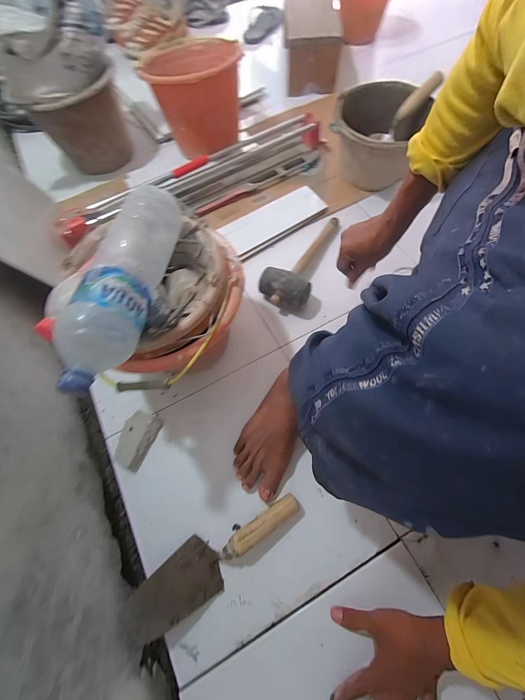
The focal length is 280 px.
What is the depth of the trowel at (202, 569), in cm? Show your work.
Edge pixels: (134, 641), (290, 493)
Real size ≈ 34.3 cm
Size in the image = √((290 − 134)² + (641 − 493)²) = 215 px
Distance from the camera = focal length × real size ÷ size in the image = 280 × 34.3 ÷ 215 = 44.7 cm
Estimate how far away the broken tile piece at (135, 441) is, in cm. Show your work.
Edge pixels: (155, 414), (125, 469)
Real size ≈ 12.2 cm
Size in the image = √((155 − 125)² + (469 − 414)²) = 63 px
Distance from the camera = focal length × real size ÷ size in the image = 280 × 12.2 ÷ 63 = 54.2 cm
